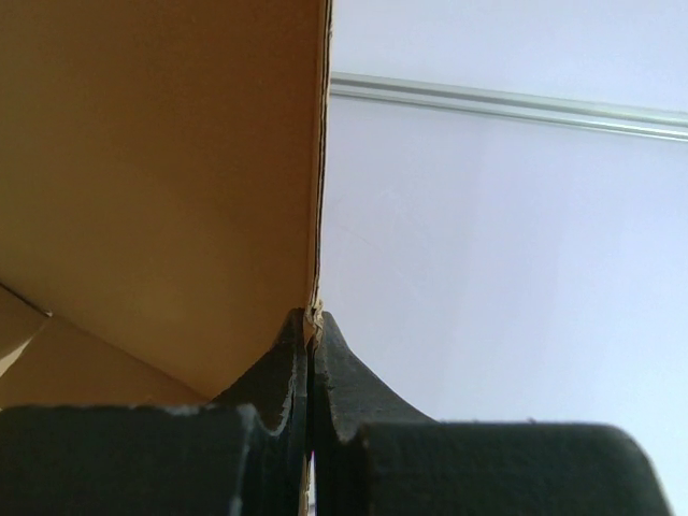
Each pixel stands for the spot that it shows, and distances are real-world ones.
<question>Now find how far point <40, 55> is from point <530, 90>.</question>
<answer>Roughly 0.670 m.</answer>
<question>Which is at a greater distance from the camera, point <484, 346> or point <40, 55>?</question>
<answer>Point <484, 346>, it's more distant.</answer>
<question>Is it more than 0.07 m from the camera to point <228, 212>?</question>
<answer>yes</answer>
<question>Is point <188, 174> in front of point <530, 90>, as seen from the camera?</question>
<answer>yes</answer>
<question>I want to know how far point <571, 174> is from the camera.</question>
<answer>Somewhere near 0.706 m.</answer>
